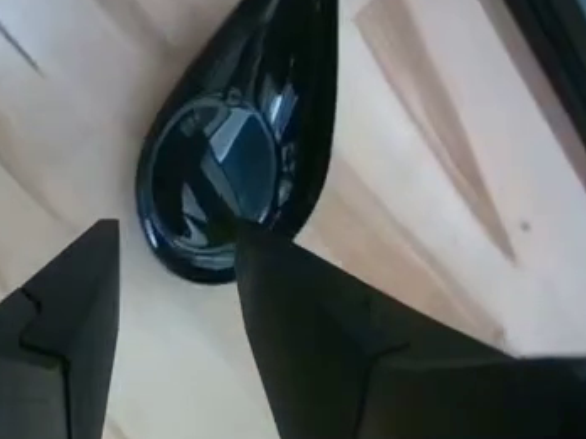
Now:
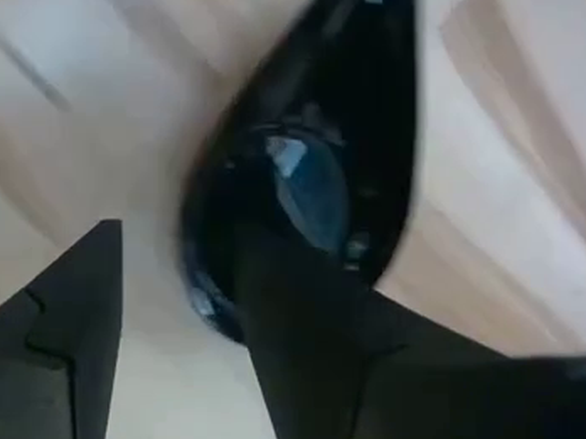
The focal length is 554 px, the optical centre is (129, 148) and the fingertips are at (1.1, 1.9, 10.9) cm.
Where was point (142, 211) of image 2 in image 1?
[105, 164]
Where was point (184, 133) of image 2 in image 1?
[144, 98]
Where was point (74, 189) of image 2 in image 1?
[49, 145]
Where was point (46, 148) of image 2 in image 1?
[24, 107]
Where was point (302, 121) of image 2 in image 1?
[242, 94]
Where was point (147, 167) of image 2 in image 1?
[111, 127]
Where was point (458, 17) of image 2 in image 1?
[373, 10]
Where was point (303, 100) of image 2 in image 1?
[243, 75]
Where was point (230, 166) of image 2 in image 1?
[183, 128]
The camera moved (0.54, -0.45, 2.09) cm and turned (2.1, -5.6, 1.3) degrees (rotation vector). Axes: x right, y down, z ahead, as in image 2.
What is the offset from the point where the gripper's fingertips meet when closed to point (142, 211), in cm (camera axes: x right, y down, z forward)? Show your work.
Same point in image 1: (105, 164)
Lens distortion: small
Without the rotation = (105, 164) rotated by (-2.1, 5.6, -1.3) degrees = (160, 184)
Shift in y = 184 - 211 = -27 px
Pixels from centre = 184 - 148 = 36 px
Depth = (focal length * move down - pixels from centre * move ahead) / shift = (554 * (-0.45) - 36 * 2.09) / (-27) = (-249.3 - 75.24) / (-27) = -324.54 / (-27) = 12.0 cm
Right of the camera = (x - centre x) * depth / focal length = (142 - 129) * 12.0 / 554 = 0.3 cm
Down from the camera = (y - centre y) * depth / focal length = (211 - 148) * 12.0 / 554 = 1.4 cm
From the fingertips = (right, down, depth) - fingertips = (0.3, 1.4, 12.0) - (1.1, 1.9, 10.9) = (-0.8, -0.5, 1.1) cm
Between the fingers? maybe
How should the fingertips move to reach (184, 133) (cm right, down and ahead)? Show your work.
Same point in image 1: (144, 98)
Lens distortion: small
Without the rotation = (144, 98) rotated by (-2.1, 5.6, -1.3) degrees = (197, 117)
Shift in y = 117 - 133 = -16 px
Pixels from centre = 117 - 148 = -31 px
Depth = (focal length * move down - pixels from centre * move ahead) / shift = (554 * (-0.45) - (-31) * 2.09) / (-16) = (-249.3 - (-64.79)) / (-16) = -184.51 / (-16) = 11.5 cm
Right of the camera = (x - centre x) * depth / focal length = (184 - 129) * 11.5 / 554 = 1.1 cm
Down from the camera = (y - centre y) * depth / focal length = (133 - 148) * 11.5 / 554 = -0.3 cm
From the fingertips = (right, down, depth) - fingertips = (1.1, -0.3, 11.5) - (1.1, 1.9, 10.9) = (0.0, -2.2, 0.6) cm
Between the fingers? no
